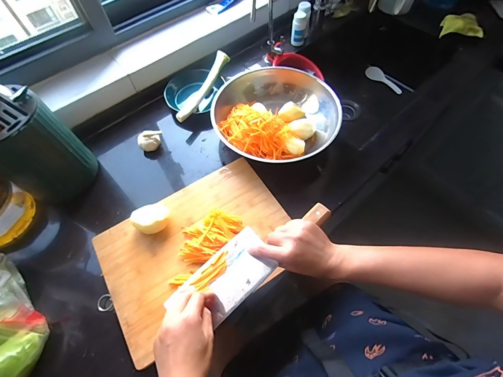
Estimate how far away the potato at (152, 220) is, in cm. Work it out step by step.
Edges: (129, 218), (168, 218)
Actual size ≈ 7.9 cm
Size in the image = 168 − 129 = 39 px
Focal length ≈ 270 px
Distance = focal length × actual size / size in the image = 270 × 7.9 / 39 = 54.7 cm
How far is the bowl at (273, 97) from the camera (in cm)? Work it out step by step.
Edges: (210, 114), (342, 114)
Actual size ≈ 33.9 cm
Size in the image = 342 − 210 = 132 px
Distance = focal length × actual size / size in the image = 270 × 33.9 / 132 = 69.3 cm
